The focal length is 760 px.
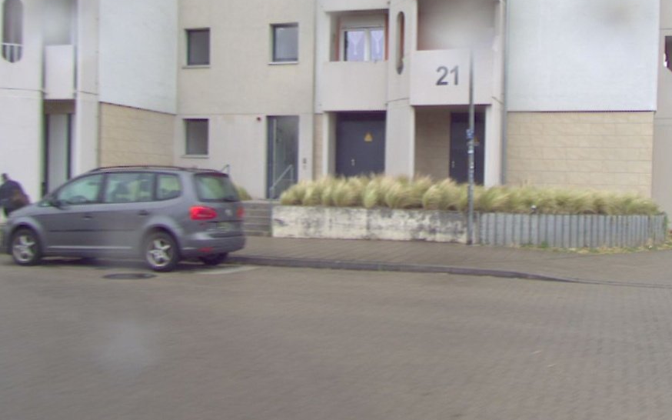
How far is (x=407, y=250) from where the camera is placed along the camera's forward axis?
14633mm

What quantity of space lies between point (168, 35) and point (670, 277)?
15986 millimetres

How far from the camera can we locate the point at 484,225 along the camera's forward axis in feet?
53.9

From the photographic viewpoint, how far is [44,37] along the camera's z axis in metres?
20.6

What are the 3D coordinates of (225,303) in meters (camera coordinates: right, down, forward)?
(-1.26, 1.03, 8.87)

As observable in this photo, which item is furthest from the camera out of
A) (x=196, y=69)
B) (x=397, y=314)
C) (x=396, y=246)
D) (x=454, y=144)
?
(x=196, y=69)

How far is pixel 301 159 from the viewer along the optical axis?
21.8 metres

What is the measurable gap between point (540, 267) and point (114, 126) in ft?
41.3

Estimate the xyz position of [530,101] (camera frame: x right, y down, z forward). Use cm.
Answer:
(510, -271, 1969)

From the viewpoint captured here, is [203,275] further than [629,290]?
Yes

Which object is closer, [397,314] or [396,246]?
[397,314]

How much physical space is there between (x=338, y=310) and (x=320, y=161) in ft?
44.9

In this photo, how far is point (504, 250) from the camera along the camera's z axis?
15266 millimetres

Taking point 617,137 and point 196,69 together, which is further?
point 196,69

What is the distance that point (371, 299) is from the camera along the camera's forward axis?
362 inches

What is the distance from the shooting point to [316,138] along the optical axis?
21852 millimetres

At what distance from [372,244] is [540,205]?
3.78m

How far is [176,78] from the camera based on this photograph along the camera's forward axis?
75.9 feet

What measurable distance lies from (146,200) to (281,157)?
11085mm

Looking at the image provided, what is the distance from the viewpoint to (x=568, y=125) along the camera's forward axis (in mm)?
19437

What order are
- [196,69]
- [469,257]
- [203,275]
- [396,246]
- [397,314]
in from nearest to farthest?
[397,314]
[203,275]
[469,257]
[396,246]
[196,69]

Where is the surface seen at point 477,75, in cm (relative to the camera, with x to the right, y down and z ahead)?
(342, -312, 1819)

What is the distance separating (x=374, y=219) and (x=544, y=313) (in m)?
9.12
